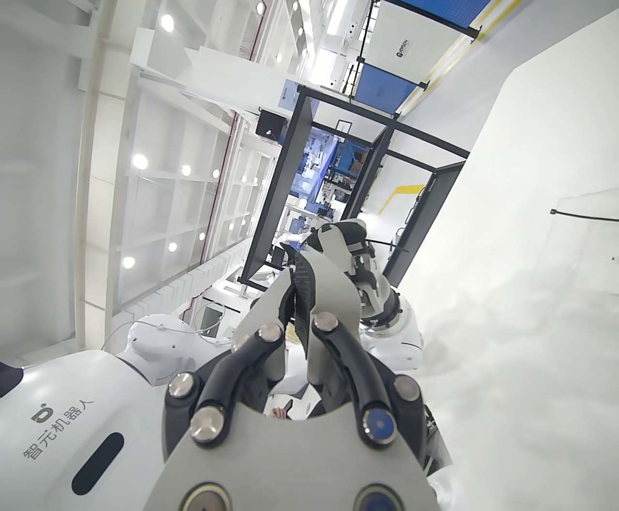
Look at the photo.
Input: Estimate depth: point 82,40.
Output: 1.917 meters.
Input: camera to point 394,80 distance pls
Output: 2.906 meters.
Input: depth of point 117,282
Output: 3.096 meters.
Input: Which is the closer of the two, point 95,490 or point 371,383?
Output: Point 371,383.
